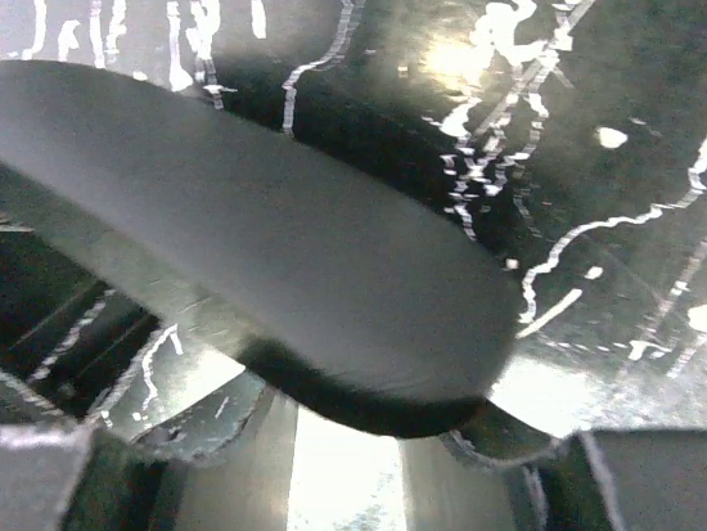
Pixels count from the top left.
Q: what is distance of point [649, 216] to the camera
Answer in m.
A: Around 0.116 metres.
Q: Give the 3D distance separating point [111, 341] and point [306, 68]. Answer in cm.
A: My estimate is 9.5 centimetres.
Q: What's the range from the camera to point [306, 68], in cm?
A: Roughly 14.5 centimetres from the viewpoint.
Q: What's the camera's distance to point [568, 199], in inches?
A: Around 4.9 inches.
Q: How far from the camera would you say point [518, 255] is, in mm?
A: The depth is 135 millimetres.
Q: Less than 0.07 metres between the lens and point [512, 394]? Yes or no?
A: no
